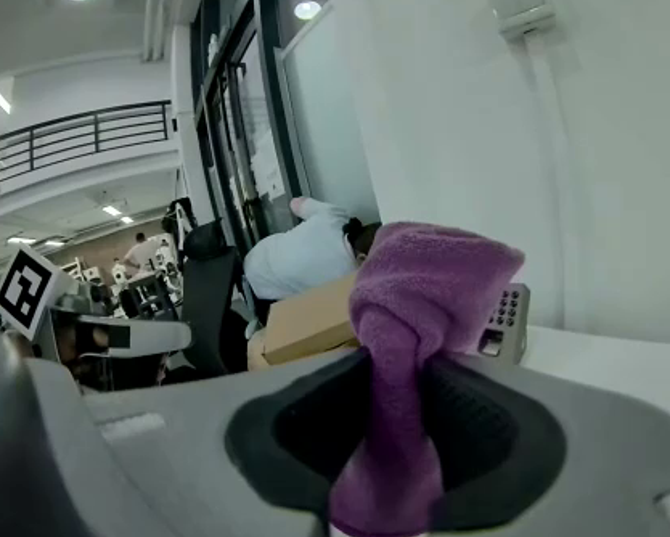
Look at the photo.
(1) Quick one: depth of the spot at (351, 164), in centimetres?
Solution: Its depth is about 107.6 centimetres.
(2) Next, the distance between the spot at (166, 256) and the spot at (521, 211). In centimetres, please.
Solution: 447.6 centimetres
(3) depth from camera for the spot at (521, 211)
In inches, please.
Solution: It's about 11.9 inches away.
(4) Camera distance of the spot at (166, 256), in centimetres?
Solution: Roughly 365.6 centimetres.
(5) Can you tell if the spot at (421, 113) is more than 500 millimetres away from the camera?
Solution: No
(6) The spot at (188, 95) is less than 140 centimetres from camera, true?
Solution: No
